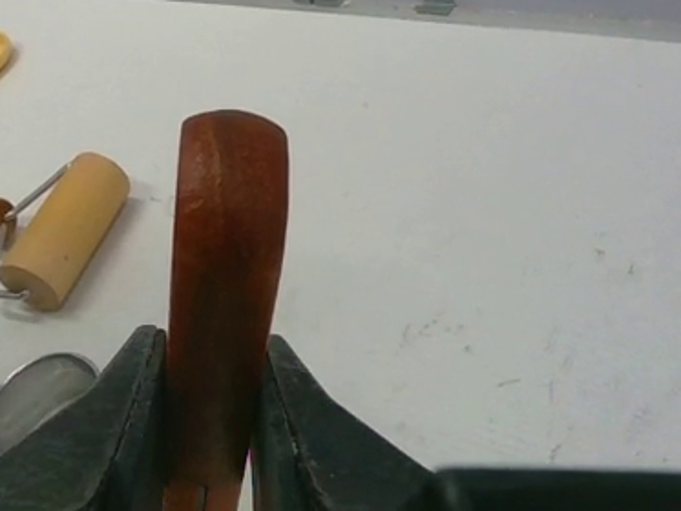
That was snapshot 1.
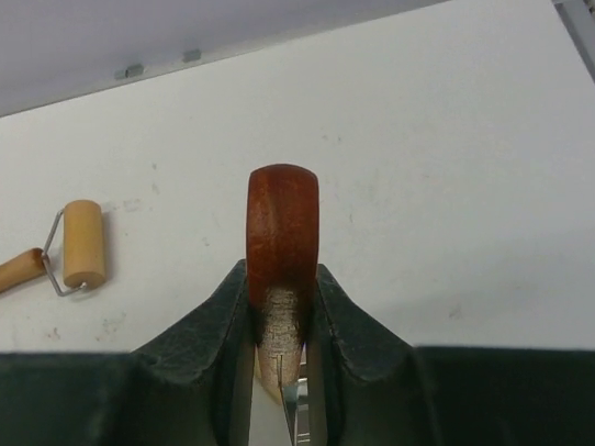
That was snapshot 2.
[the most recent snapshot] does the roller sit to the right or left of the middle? left
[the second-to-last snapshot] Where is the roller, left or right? left
